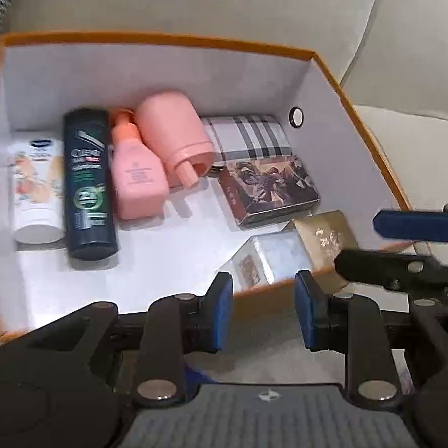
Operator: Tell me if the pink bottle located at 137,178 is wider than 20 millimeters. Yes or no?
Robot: yes
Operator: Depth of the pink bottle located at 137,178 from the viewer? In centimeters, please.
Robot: The camera is 27.9 centimeters from the pink bottle located at 137,178.
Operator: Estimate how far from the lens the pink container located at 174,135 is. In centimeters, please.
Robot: Roughly 30.6 centimeters.
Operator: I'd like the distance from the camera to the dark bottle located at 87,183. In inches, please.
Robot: Approximately 10.5 inches.
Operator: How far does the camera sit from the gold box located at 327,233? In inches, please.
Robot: 13.0 inches.
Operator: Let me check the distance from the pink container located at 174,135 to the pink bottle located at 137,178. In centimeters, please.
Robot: My estimate is 5.1 centimeters.
